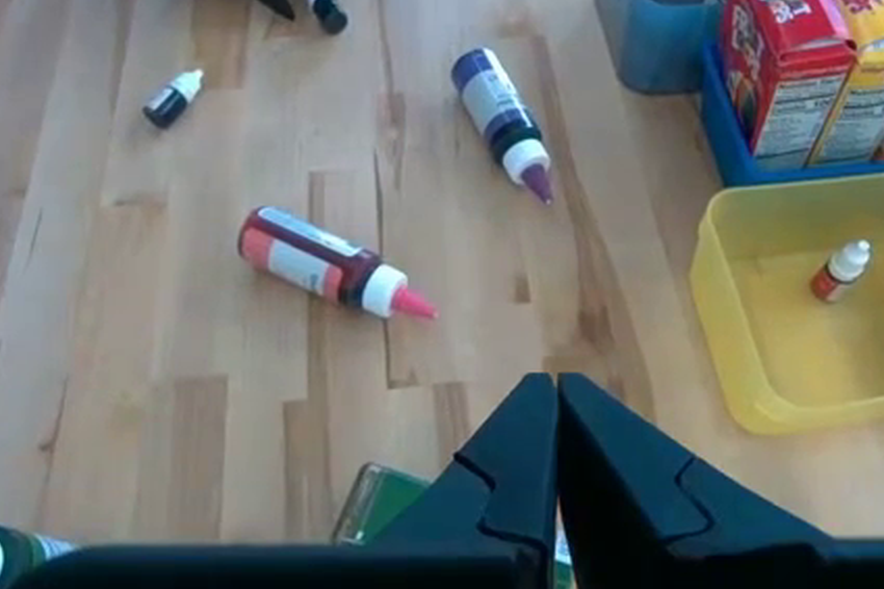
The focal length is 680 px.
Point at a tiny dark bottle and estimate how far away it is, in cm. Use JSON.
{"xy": [167, 107], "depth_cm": 44.3}
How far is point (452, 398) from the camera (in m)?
0.372
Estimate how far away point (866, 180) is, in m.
0.371
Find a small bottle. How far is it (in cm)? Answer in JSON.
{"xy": [338, 269], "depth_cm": 36.9}
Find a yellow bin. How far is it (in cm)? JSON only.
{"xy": [814, 367], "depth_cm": 38.7}
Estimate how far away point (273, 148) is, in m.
0.446
